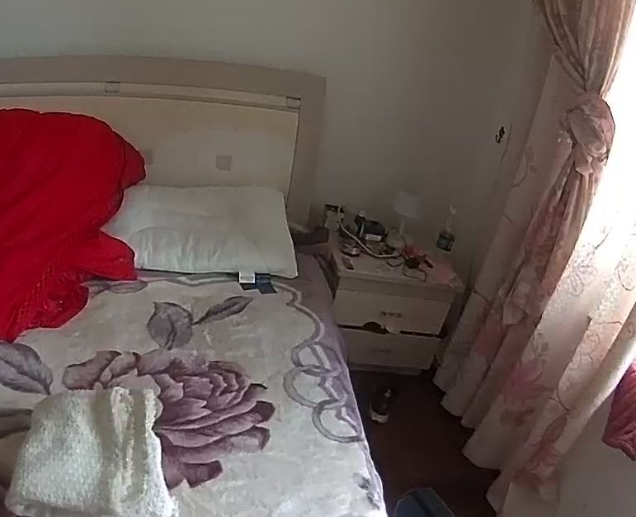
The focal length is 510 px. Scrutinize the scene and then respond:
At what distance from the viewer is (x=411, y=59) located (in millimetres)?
1817

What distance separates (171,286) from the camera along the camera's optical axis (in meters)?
1.43

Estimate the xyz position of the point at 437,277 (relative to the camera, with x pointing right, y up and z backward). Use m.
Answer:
(0.451, -0.057, -1.866)

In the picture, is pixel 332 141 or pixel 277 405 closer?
pixel 277 405

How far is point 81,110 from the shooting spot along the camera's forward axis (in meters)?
1.57

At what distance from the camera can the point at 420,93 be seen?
187.8cm

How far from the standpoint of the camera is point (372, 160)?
1.95 meters

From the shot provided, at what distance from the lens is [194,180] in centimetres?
175.6

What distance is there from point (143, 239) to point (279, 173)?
58.3 centimetres

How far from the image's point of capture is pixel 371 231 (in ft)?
6.44

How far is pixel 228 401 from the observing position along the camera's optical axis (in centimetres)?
109.0

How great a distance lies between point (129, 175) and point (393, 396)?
123.6cm

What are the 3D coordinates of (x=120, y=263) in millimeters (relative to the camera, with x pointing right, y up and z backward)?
(-560, -5, -1365)

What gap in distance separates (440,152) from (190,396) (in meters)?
1.42

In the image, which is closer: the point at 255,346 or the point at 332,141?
the point at 255,346

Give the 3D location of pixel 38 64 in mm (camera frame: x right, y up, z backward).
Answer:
(-924, 733, -1505)

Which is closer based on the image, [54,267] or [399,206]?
[54,267]

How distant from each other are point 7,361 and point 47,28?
1226 mm

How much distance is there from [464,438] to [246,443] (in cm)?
110.2

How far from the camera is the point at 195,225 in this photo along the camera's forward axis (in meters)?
1.58

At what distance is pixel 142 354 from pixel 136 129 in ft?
2.85
